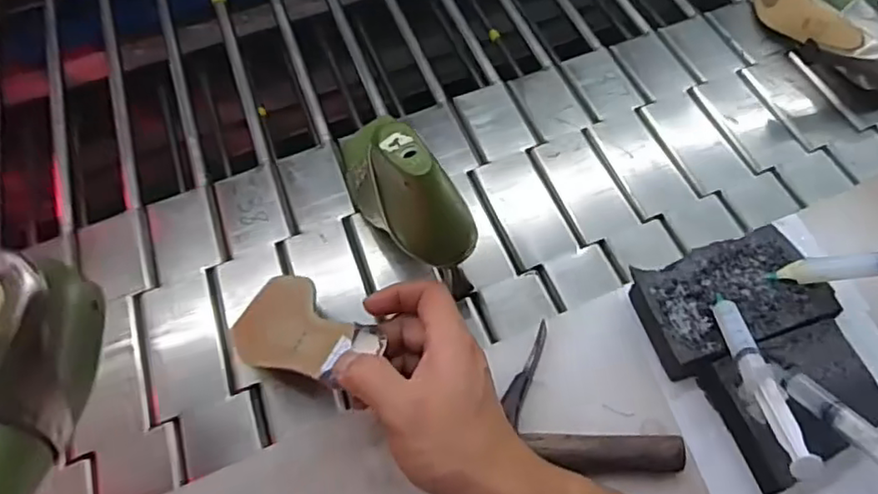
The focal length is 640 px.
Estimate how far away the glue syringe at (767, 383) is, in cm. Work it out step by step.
Edge pixels: (717, 301), (813, 479)
Actual span ≈ 12.3 cm
Span in the image = √((813 - 717)² + (479 - 301)²) = 202 px
Depth = focal length × actual span / span in the image = 640 × 12.3 / 202 = 39.0 cm
